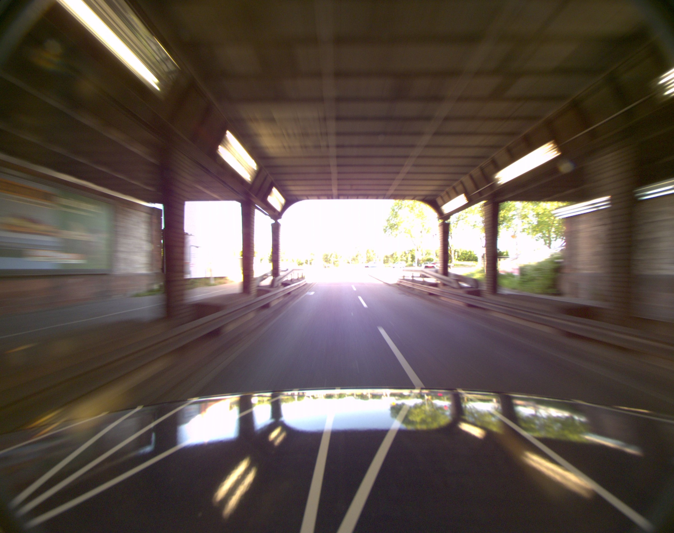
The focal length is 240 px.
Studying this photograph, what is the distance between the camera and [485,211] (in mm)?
7459

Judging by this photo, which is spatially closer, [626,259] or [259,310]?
[626,259]

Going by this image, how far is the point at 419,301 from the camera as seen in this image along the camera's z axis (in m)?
11.4

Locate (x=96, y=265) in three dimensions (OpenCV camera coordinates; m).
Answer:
(-8.83, -0.15, 8.63)

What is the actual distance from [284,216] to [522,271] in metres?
15.2

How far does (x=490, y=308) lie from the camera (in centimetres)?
666

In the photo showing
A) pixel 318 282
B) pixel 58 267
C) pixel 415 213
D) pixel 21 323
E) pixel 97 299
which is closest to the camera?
pixel 21 323

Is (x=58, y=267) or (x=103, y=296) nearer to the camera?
(x=58, y=267)

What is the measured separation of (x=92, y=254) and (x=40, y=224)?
1684mm

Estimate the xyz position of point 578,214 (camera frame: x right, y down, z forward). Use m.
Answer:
(10.69, -2.45, 10.54)

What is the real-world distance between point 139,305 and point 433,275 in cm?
1352

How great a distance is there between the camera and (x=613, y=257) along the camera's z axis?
13.1 feet

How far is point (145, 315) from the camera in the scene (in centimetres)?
731

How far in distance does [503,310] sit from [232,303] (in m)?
7.03

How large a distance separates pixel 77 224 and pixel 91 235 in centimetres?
53

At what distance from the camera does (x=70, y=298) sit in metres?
7.85

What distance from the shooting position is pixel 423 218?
7427 centimetres

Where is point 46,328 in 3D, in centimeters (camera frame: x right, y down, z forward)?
(-715, 145, 579)

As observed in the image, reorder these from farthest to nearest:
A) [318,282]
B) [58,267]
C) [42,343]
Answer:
1. [318,282]
2. [58,267]
3. [42,343]

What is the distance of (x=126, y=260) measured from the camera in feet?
33.1

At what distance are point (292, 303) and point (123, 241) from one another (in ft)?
24.7

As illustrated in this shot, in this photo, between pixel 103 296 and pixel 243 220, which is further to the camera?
pixel 103 296

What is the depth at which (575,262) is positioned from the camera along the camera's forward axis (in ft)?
36.1
